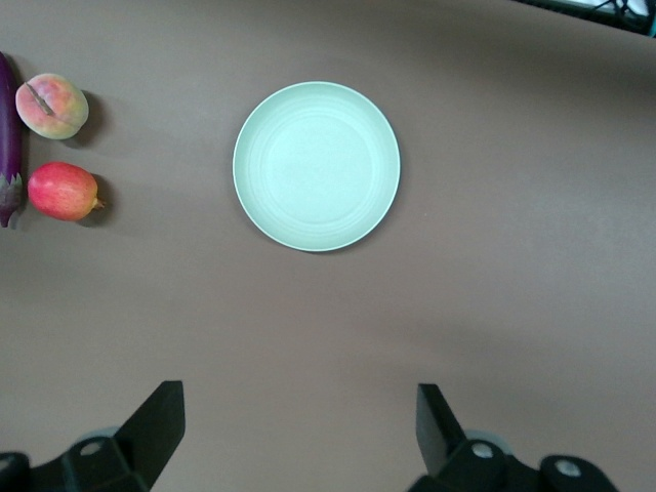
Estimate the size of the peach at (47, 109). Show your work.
Physical size ≈ 7.8 cm
Edge pixels: (32, 129), (70, 83)
Size in pixels = √((70 - 32)² + (129 - 83)²) = 60 px
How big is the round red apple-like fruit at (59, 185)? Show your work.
Physical size ≈ 8.0 cm
Edge pixels: (48, 163), (78, 219)
Size in pixels = √((78 - 48)² + (219 - 163)²) = 64 px
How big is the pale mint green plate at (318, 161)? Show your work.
Physical size ≈ 23.0 cm
Edge pixels: (316, 82), (316, 250)
Size in pixels = 250 - 82 = 168 px
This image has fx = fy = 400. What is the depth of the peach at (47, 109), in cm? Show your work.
Distance = focal length × physical size / size in pixels = 400 × 7.8 / 60 = 52.0 cm
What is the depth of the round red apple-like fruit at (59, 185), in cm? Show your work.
Distance = focal length × physical size / size in pixels = 400 × 8.0 / 64 = 50.0 cm
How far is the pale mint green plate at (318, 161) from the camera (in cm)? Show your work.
Distance = focal length × physical size / size in pixels = 400 × 23.0 / 168 = 54.8 cm
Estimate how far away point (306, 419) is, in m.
0.593
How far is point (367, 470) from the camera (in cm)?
59.5
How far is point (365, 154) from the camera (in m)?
0.551
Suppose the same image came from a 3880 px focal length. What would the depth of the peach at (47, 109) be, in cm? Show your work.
Distance = focal length × physical size / size in pixels = 3880 × 7.8 / 60 = 504.4 cm
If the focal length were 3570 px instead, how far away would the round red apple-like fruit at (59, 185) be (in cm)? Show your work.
Distance = focal length × physical size / size in pixels = 3570 × 8.0 / 64 = 446.2 cm
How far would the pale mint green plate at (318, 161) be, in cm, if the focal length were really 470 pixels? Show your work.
Distance = focal length × physical size / size in pixels = 470 × 23.0 / 168 = 64.3 cm
